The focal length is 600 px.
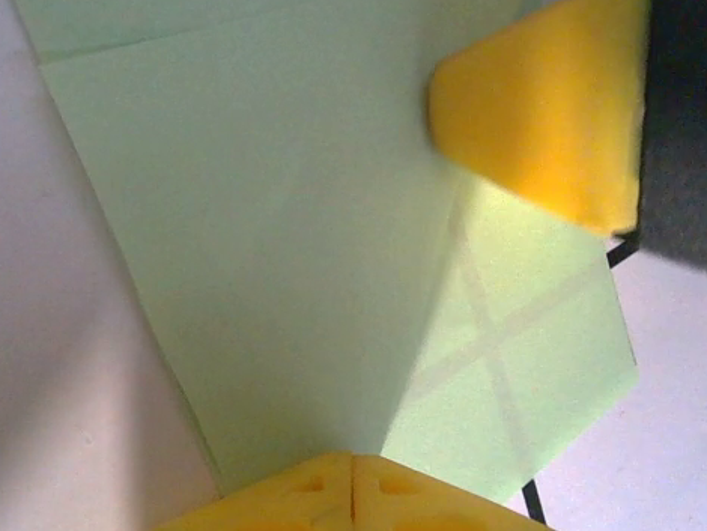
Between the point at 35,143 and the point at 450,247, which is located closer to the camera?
the point at 35,143

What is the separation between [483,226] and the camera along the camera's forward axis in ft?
0.375

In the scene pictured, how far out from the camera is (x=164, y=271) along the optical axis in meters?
0.080

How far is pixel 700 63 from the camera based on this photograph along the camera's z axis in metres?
0.071

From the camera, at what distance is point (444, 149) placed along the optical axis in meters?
0.103

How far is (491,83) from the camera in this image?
0.299 feet

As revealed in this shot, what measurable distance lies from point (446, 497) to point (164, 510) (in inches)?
1.49

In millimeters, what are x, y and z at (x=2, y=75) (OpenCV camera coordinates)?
(-42, -22, 69)

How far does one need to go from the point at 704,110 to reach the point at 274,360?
0.065m

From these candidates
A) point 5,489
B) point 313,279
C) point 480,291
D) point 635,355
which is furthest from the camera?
point 635,355

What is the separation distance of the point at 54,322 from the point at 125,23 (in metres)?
0.040

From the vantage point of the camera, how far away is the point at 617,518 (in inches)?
5.49

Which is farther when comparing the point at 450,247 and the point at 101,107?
the point at 450,247

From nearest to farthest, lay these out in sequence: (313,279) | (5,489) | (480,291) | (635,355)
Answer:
(5,489) → (313,279) → (480,291) → (635,355)

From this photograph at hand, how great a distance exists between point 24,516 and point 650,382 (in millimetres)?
137

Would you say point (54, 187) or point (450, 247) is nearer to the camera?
point (54, 187)

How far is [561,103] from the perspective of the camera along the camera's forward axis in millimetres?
81

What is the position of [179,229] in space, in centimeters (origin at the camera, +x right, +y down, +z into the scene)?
(-2.4, -0.5, 8.1)

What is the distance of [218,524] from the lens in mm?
70

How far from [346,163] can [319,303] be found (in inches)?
0.91

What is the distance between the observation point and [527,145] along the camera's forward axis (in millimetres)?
88

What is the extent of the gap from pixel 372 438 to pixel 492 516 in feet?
0.101

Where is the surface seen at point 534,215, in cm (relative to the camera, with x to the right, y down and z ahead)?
(3.7, -1.0, 12.3)
